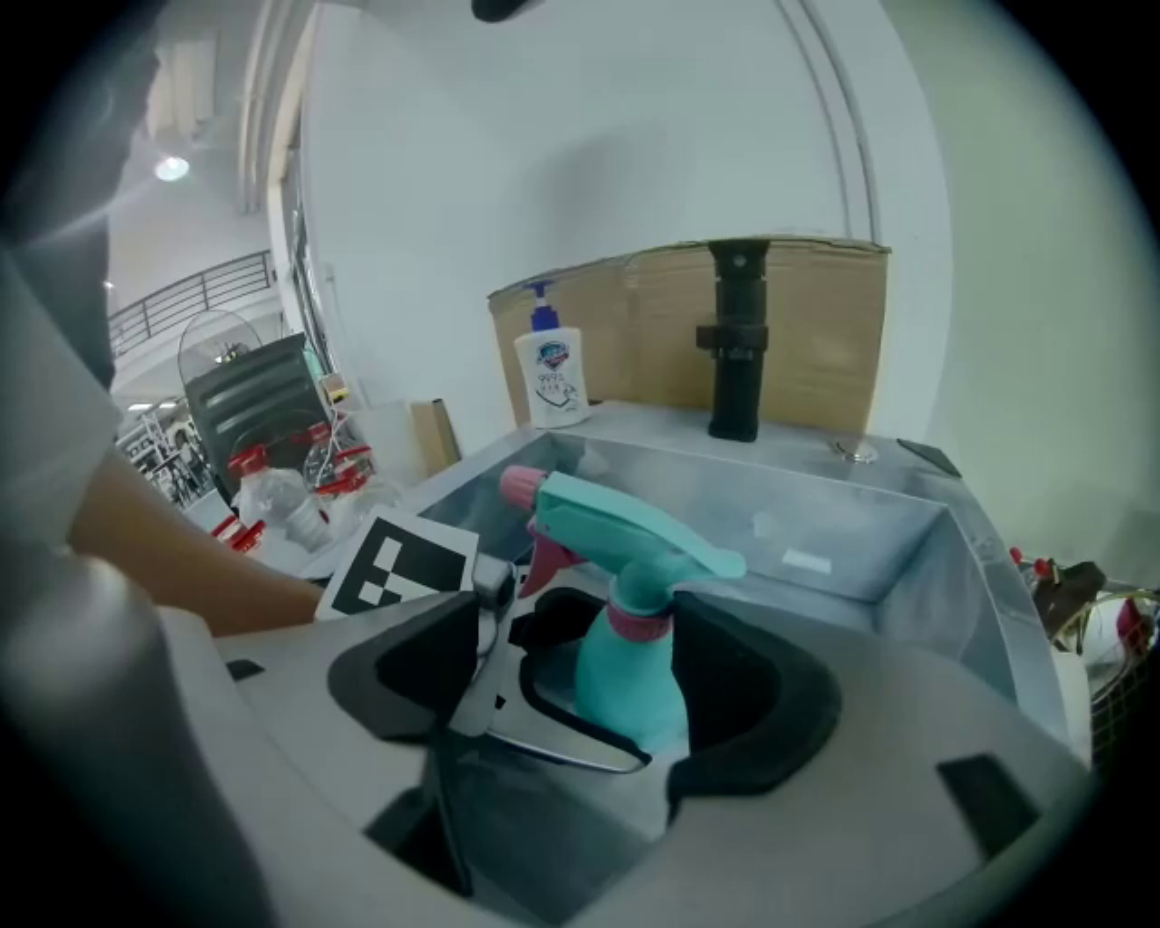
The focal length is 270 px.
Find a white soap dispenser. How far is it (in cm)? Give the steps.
Pixel: (553, 374)
Endpoints: (541, 281), (557, 426)
Size in the image = √((557 − 541)² + (426 − 281)²) = 146 px
True size ≈ 17.2 cm
Depth = focal length × true size ÷ size in the image = 270 × 17.2 ÷ 146 = 31.8 cm
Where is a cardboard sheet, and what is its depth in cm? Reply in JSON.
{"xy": [633, 336], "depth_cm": 36.3}
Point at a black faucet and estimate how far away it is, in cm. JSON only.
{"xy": [733, 363], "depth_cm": 21.9}
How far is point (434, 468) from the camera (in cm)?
97.1
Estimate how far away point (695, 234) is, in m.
0.270
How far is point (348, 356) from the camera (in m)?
1.263
